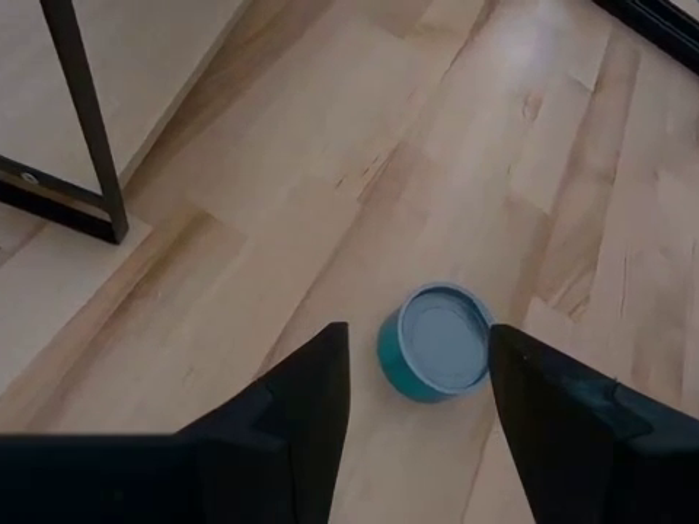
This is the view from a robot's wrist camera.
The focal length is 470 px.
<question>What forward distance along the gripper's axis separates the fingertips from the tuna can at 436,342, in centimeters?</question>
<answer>15</answer>
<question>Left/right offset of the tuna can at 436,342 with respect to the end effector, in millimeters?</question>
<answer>right by 20</answer>
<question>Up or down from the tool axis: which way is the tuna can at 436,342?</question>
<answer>down</answer>
